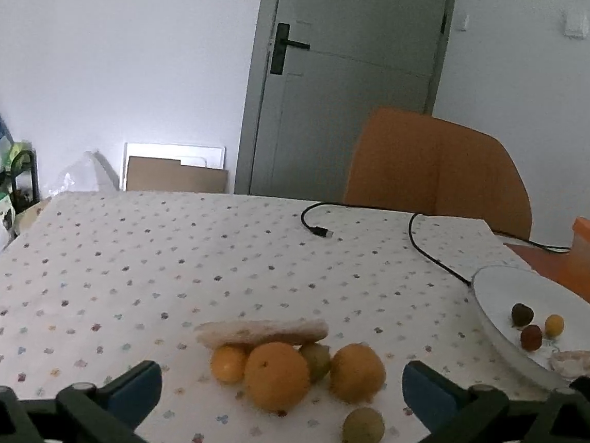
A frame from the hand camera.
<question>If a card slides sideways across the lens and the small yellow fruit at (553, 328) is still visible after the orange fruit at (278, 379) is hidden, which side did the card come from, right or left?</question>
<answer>left</answer>
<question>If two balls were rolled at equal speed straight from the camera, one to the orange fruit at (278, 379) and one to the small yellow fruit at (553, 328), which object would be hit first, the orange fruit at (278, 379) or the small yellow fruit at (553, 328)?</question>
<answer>the orange fruit</answer>
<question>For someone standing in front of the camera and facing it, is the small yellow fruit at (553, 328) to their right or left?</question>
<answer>left</answer>
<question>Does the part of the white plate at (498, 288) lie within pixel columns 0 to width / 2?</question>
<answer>no</answer>
